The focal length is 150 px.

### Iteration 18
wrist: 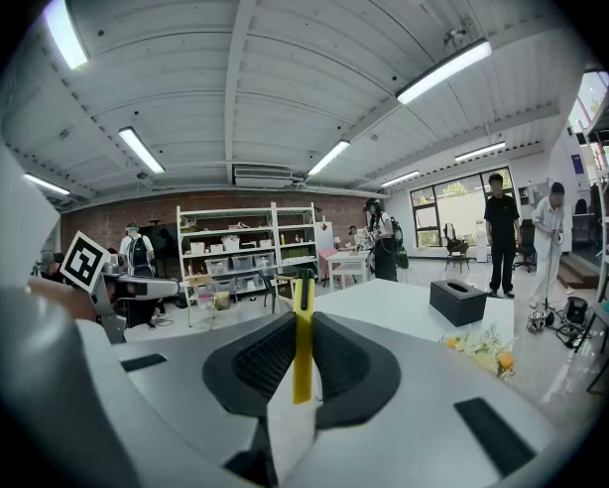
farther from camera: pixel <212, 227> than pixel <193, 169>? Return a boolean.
True
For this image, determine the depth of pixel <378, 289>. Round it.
0.8 m.

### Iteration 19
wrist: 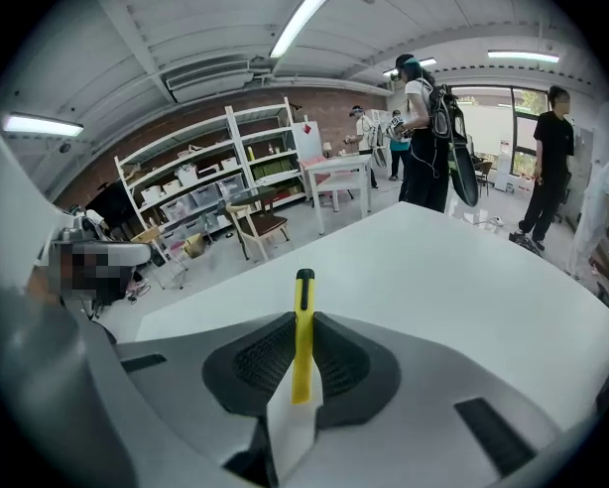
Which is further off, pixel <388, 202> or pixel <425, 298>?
Pixel <388, 202>.

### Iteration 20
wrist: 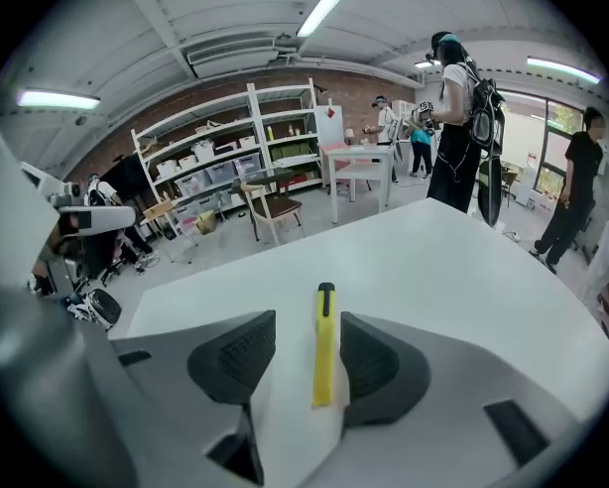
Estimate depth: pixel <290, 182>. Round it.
2.8 m.
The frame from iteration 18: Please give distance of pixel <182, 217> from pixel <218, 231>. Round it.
0.9 m.
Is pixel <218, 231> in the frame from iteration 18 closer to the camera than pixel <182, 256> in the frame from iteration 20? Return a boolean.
False
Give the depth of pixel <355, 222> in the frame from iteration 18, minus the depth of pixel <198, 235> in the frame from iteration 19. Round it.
2.8 m.
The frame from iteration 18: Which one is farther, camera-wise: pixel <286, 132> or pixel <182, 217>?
Pixel <182, 217>.
